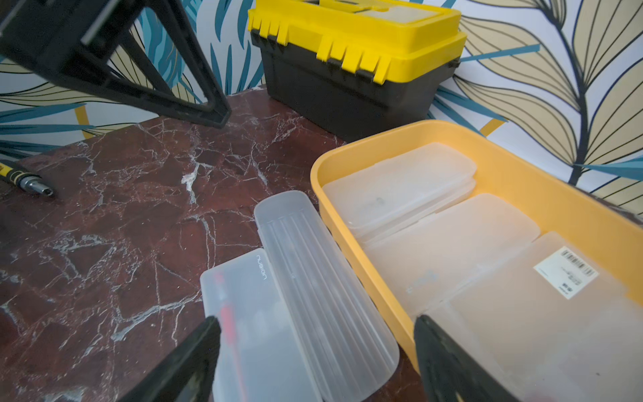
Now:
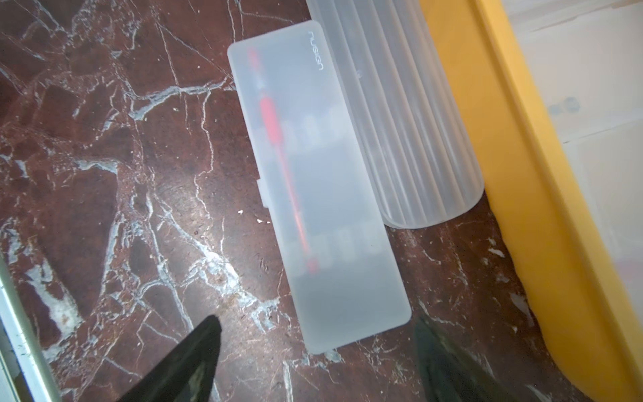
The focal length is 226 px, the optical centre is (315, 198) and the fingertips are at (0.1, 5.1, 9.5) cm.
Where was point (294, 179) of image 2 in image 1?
[245, 372]
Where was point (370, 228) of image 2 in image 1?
out of view
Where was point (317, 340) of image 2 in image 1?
out of view
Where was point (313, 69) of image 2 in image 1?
[260, 279]
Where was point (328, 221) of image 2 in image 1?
out of view
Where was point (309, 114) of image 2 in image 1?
[258, 311]
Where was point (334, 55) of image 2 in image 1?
[275, 265]
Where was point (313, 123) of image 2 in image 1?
[261, 318]
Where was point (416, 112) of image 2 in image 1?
[337, 296]
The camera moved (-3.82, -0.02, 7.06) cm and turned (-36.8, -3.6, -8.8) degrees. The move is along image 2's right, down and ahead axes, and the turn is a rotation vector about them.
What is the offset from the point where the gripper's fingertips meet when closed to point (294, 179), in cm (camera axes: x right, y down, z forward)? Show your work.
In image 1: (245, 372)
Lens distortion: small
With the camera's turn undone = (245, 372) rotated by (36.8, 3.6, 8.8) degrees = (262, 192)
Disparity in x = 262 - 294 = -32 px
Pixels from centre = 262 - 315 = -53 px
Depth = (focal length * move right - pixels from centre * move ahead) / disparity = (226 * (-3.82) - (-53) * 7.06) / (-32) = (-863.32 - (-374.18)) / (-32) = -489.14 / (-32) = 15.3 cm
Right of the camera = (x - centre x) * depth / focal length = (294 - 315) * 15.3 / 226 = -1.4 cm
Down from the camera = (y - centre y) * depth / focal length = (179 - 198) * 15.3 / 226 = -1.3 cm
From the fingertips = (right, down, depth) - fingertips = (-1.4, -1.3, 15.3) - (0.1, 5.1, 9.5) = (-1.5, -6.4, 5.8) cm
Between the fingers? no
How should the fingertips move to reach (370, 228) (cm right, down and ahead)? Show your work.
In image 1: out of view, so can't triangulate
Depth ~ 14.8 cm
Right of the camera = (x - centre x) * depth / focal length = (370 - 315) * 14.8 / 226 = 3.6 cm
Down from the camera = (y - centre y) * depth / focal length = (228 - 198) * 14.8 / 226 = 2.0 cm
From the fingertips = (right, down, depth) - fingertips = (3.6, 2.0, 14.8) - (0.1, 5.1, 9.5) = (3.5, -3.1, 5.3) cm
Between the fingers? no
